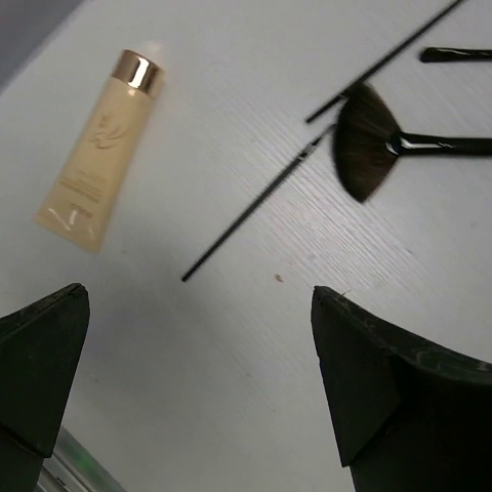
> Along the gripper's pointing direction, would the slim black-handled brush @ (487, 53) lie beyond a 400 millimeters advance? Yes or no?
no
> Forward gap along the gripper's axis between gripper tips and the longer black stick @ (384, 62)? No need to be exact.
approx. 22 centimeters
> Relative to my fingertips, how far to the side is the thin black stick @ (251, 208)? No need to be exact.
3 centimeters to the right
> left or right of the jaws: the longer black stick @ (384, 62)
right
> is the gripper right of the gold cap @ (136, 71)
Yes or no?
yes
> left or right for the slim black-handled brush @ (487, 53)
right
